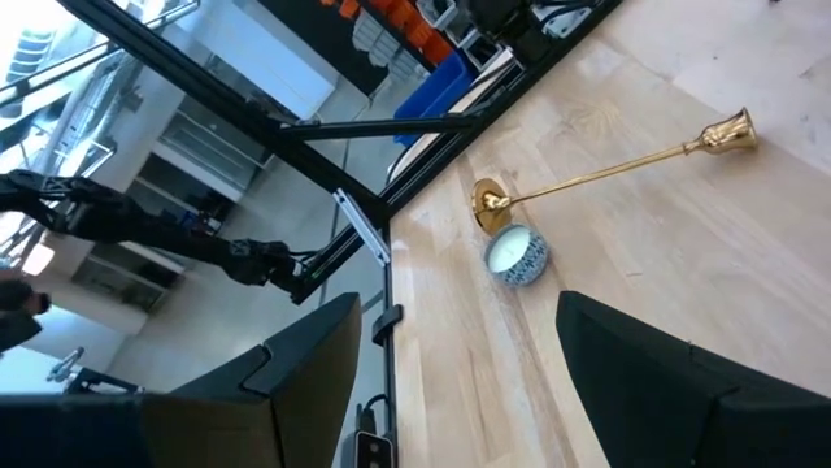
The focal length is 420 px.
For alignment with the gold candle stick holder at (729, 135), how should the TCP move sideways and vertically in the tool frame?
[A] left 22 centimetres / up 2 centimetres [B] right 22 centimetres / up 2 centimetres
B
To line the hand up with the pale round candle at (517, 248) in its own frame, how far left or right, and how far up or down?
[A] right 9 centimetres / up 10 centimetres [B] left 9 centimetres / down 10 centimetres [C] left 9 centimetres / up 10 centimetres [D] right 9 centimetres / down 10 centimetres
D
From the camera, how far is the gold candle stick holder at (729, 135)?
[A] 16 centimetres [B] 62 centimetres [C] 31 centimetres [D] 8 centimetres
C
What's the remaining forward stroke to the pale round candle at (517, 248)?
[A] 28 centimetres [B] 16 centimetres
A
